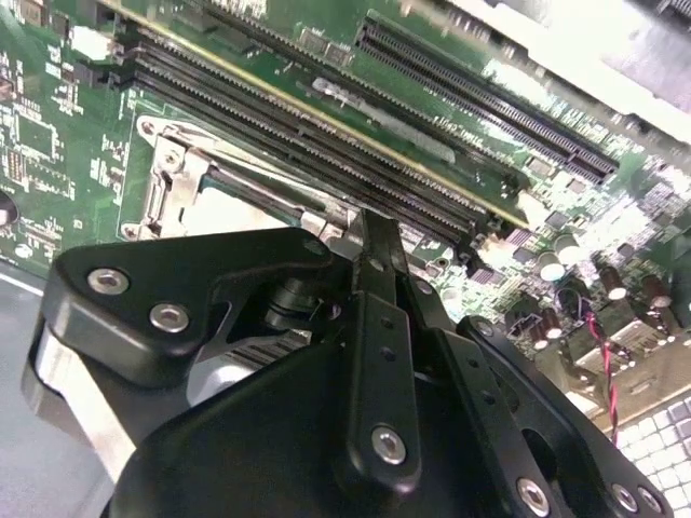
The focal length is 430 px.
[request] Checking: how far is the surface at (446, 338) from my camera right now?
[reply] Looks like 97 millimeters.
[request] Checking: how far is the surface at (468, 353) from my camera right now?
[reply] Looks like 95 millimeters.
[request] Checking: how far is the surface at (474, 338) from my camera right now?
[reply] Looks like 113 millimeters.
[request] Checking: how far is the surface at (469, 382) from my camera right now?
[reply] Looks like 85 millimeters.
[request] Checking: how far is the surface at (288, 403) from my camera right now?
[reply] Looks like 70 millimeters.
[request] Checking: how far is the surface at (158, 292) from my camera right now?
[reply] Looks like 73 millimeters.
